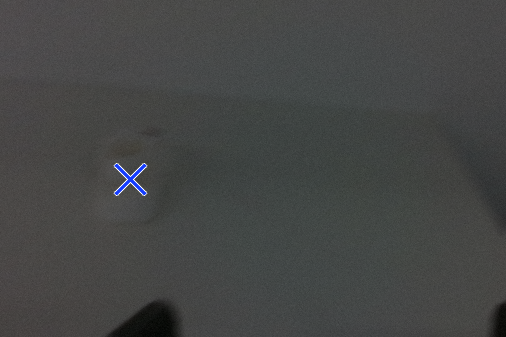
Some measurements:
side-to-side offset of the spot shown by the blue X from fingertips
5.9 inches left
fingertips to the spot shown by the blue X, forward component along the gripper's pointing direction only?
about 11.4 inches
